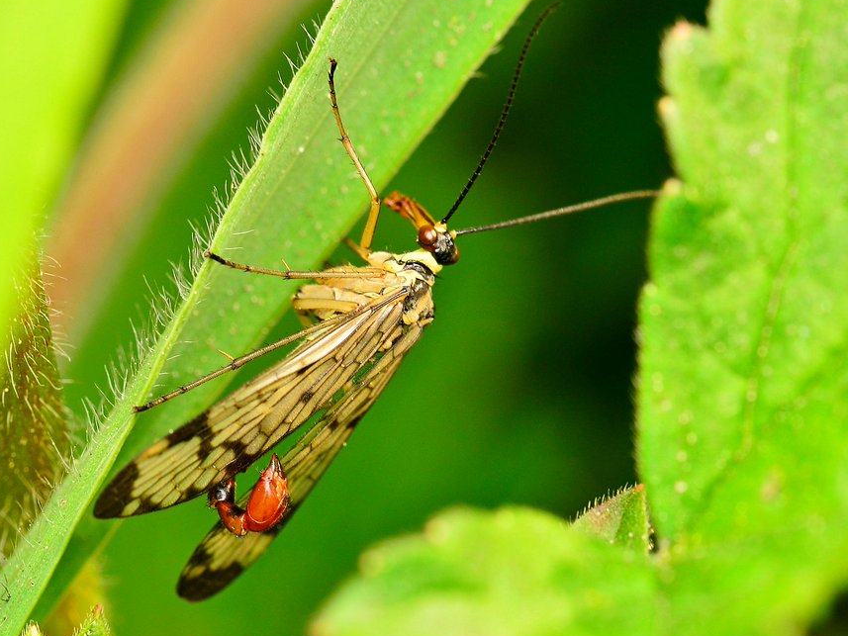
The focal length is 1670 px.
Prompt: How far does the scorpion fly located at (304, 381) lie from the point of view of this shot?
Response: The scorpion fly located at (304, 381) sits about 0.056 m away.

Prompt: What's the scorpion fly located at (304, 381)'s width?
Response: Around 0.008 m across.

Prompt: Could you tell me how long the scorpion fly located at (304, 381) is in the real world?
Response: 0.024 m, roughly.

